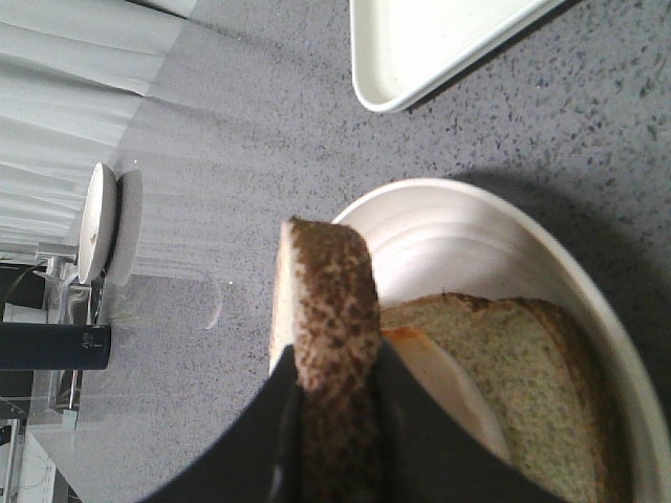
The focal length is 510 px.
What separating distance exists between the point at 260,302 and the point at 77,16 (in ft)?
1.636

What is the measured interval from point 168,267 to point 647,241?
0.488m

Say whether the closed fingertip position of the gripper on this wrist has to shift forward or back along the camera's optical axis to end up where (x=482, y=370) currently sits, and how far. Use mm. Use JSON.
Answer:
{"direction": "forward", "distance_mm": 39}

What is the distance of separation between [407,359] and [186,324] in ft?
1.109

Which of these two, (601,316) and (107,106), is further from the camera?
(107,106)

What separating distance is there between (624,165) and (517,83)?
2.15 inches

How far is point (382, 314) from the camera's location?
0.653 ft

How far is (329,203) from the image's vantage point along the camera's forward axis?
0.936 feet

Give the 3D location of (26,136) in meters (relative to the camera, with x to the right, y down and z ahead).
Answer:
(-0.550, -0.185, 0.937)

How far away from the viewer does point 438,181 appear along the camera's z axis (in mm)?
172

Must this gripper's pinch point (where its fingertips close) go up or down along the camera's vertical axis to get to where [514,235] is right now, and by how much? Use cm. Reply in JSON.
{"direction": "up", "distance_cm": 3.3}

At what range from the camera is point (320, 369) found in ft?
0.303

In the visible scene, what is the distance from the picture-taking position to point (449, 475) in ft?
0.213

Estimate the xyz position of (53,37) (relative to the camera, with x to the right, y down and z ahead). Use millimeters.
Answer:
(-358, -260, 670)

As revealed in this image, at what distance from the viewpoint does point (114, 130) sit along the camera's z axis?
3.010ft

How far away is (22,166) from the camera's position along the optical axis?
1.060 metres

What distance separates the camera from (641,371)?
113mm

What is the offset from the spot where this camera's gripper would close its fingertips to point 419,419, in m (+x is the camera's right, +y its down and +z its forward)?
(0.011, -0.004, -0.037)

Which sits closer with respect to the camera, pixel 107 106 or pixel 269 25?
pixel 269 25

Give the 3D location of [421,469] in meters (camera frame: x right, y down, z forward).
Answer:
(0.011, 0.029, 0.066)

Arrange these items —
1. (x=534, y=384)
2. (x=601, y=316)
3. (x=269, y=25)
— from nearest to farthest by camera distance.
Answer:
1. (x=601, y=316)
2. (x=534, y=384)
3. (x=269, y=25)

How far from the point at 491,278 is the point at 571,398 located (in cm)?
5.3

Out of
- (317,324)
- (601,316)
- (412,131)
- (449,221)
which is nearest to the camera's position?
(317,324)

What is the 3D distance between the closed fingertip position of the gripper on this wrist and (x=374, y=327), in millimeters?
24

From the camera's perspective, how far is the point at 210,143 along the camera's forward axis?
492mm

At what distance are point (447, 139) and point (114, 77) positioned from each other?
683 millimetres

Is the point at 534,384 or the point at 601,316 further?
the point at 534,384
